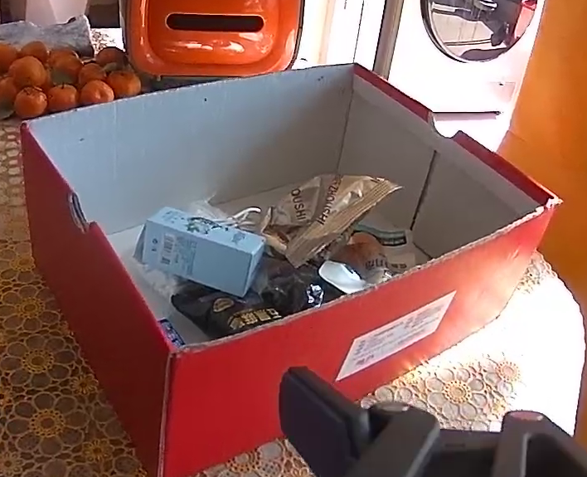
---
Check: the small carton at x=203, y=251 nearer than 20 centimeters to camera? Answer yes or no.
no
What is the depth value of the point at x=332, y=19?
164.4 centimeters
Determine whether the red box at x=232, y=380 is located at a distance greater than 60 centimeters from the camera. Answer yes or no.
no
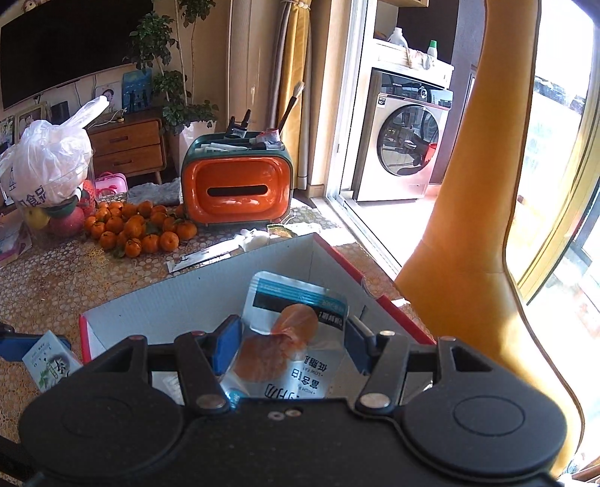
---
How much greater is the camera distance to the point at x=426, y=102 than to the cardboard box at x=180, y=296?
108.9 centimeters
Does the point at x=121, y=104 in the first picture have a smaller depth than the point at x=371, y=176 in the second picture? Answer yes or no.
yes
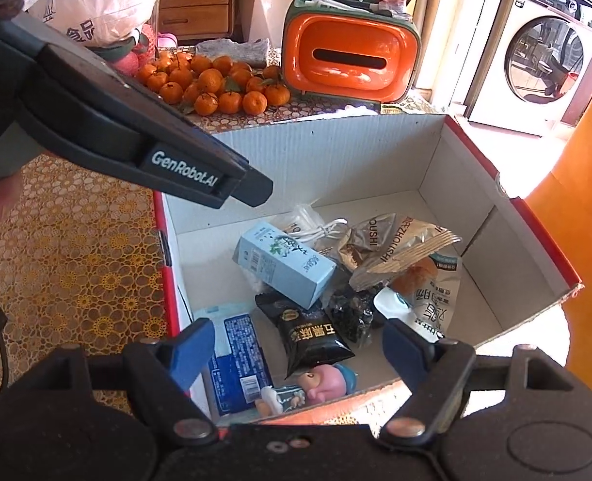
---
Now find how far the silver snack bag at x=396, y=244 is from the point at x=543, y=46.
167.9 centimeters
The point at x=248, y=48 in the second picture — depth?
114.2 centimeters
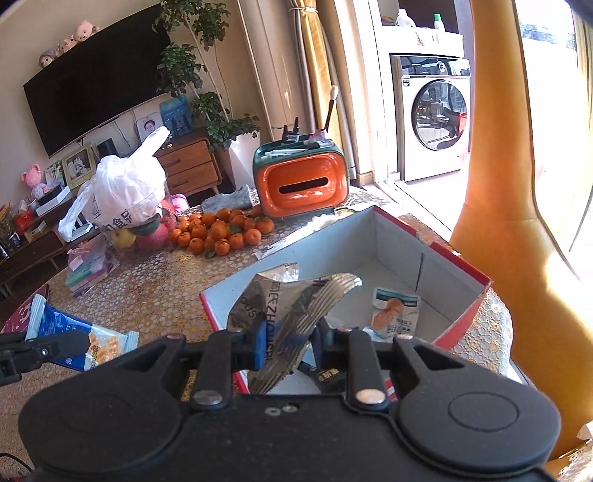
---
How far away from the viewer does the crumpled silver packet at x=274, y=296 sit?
12.8 centimeters
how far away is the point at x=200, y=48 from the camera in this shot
129.3 centimeters
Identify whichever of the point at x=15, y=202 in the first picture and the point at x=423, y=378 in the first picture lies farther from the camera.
the point at x=15, y=202 in the first picture
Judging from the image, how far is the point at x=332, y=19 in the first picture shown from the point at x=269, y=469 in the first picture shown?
151.7 centimeters
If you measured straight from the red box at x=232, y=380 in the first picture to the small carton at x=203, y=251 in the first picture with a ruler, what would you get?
12.2 centimeters
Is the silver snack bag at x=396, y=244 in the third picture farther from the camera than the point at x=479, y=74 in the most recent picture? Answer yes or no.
no
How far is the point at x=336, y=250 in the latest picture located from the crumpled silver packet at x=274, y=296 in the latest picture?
28.3 centimeters
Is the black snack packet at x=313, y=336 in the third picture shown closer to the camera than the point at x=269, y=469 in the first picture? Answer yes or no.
yes
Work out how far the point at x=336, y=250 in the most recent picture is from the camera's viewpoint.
40.1 centimeters
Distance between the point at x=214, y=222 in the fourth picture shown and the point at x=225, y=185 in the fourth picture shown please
126.0 centimeters
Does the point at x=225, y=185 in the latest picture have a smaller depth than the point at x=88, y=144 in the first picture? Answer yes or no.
no
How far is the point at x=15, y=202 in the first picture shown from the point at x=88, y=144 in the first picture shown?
11.6 centimeters
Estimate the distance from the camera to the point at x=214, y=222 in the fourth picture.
63.6 centimeters
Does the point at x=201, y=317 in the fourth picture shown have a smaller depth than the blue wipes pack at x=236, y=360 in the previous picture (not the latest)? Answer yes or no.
no
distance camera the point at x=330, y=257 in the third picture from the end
30.8 centimeters
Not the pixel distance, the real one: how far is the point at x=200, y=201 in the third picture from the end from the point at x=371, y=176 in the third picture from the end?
135.5 centimeters
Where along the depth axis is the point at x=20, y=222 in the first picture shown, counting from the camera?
43.7 centimeters
